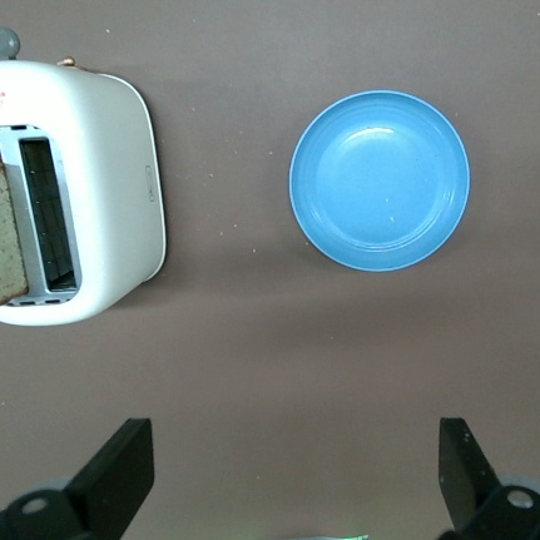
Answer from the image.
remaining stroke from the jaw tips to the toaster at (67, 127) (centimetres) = 23.2
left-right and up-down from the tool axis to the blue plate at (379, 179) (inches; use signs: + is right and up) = 2.6, 4.0
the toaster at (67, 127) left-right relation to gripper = left
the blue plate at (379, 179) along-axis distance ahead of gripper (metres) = 0.394
